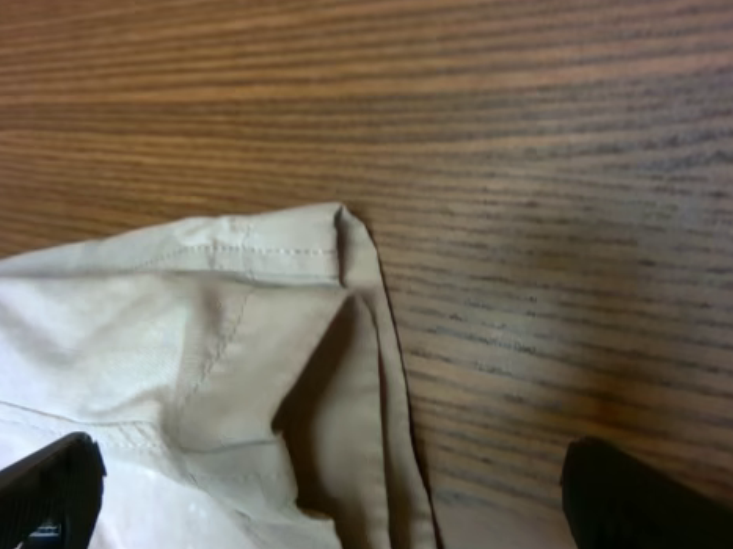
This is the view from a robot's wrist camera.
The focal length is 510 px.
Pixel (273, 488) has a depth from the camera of 12.1 cm.
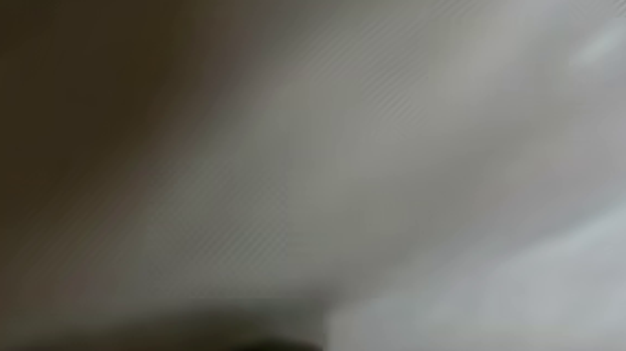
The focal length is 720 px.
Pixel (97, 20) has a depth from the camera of 8.2 cm.
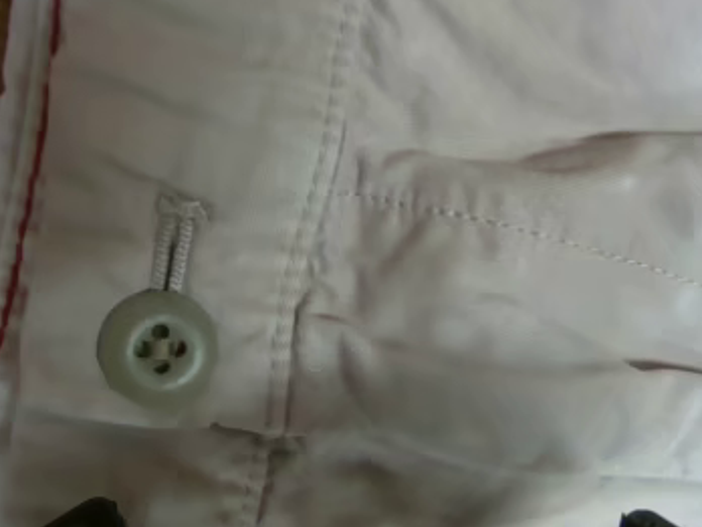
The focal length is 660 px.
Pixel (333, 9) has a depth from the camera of 10.9 cm.
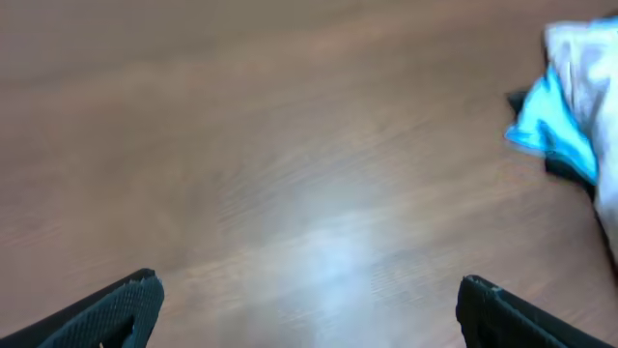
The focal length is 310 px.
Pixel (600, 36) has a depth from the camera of 55.9 cm.
